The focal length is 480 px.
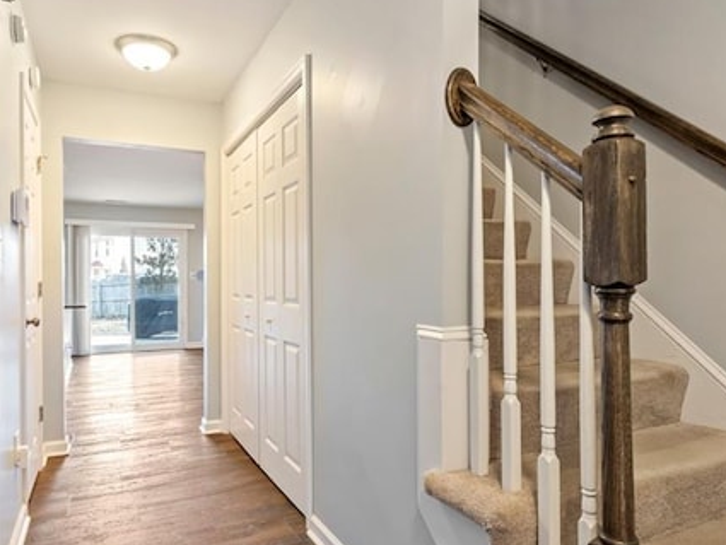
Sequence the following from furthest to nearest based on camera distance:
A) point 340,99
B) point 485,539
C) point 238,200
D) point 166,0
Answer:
point 238,200, point 166,0, point 340,99, point 485,539

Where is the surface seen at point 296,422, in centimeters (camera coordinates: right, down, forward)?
(-33, 72, 225)

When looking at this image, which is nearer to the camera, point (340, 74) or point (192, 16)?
point (340, 74)

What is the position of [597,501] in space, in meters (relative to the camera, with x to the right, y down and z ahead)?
(0.43, 0.43, 0.95)

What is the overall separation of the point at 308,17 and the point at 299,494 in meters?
2.17

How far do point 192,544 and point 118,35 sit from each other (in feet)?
8.38

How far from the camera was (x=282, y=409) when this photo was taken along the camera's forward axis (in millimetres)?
2418

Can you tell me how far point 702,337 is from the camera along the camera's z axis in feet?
5.76

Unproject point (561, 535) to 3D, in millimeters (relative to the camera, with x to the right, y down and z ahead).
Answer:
(450, 609, 1146)

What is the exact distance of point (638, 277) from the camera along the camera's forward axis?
0.87 metres

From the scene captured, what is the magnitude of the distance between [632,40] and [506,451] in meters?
1.69

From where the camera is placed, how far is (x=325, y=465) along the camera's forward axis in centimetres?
196

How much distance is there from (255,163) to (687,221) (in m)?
2.10

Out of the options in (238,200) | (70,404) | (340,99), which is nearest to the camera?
(340,99)

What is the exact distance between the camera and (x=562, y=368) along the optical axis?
167 cm

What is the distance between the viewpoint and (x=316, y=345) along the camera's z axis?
6.67ft

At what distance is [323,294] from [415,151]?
0.78 meters

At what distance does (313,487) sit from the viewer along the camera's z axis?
2.05 meters

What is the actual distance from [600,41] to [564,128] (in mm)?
346

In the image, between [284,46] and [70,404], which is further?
[70,404]

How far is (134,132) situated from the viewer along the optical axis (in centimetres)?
319

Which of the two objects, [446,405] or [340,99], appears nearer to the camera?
[446,405]

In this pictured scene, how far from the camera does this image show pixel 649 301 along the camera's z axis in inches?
75.3
